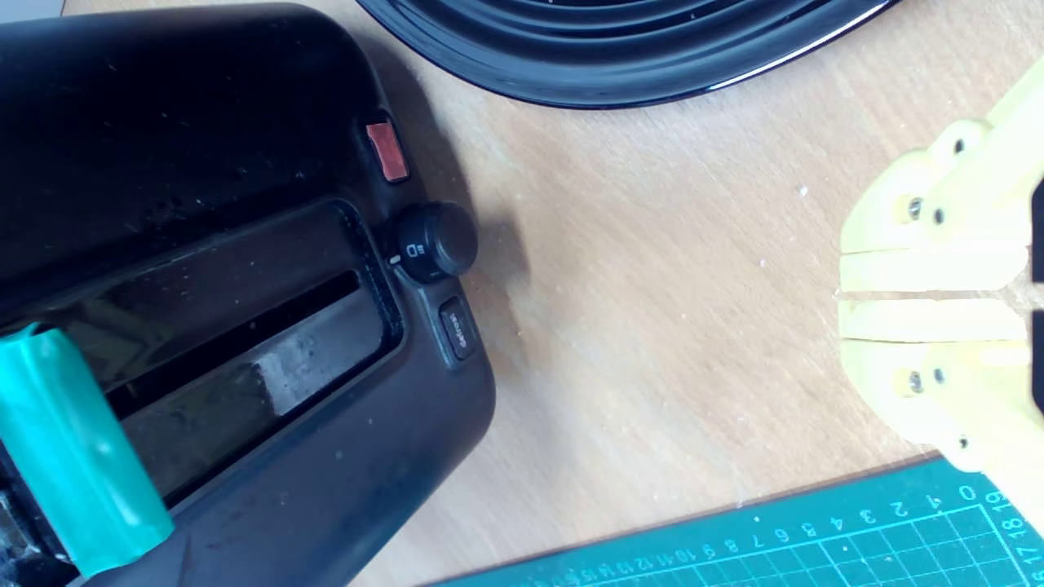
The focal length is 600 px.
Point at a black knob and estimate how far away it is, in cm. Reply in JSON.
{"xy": [436, 235], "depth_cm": 26.8}
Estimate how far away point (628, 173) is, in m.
0.279
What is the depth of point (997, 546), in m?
0.252
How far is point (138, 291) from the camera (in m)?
0.181
